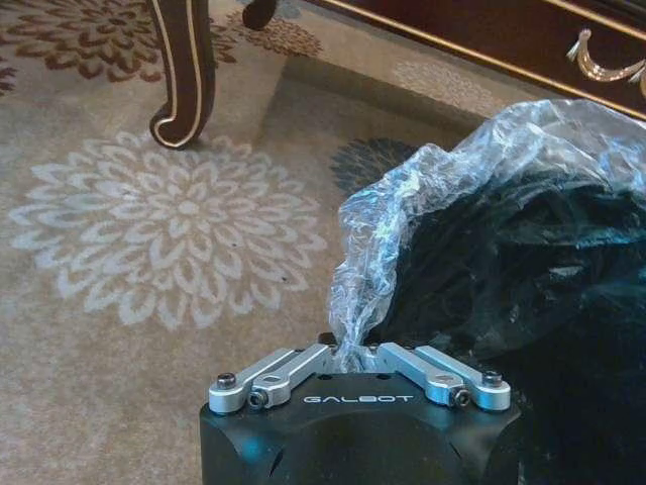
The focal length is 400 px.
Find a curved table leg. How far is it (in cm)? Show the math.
Location: (256, 20)
Edges: (242, 15), (273, 15)
Apparent span = 273 - 242 = 31 px
True span ≈ 9.7 cm
Distance from the camera = focal length · true span / apparent span = 400 · 9.7 / 31 = 125.2 cm
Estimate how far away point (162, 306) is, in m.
0.53
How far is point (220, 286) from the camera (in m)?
0.58
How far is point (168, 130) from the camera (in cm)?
72.3
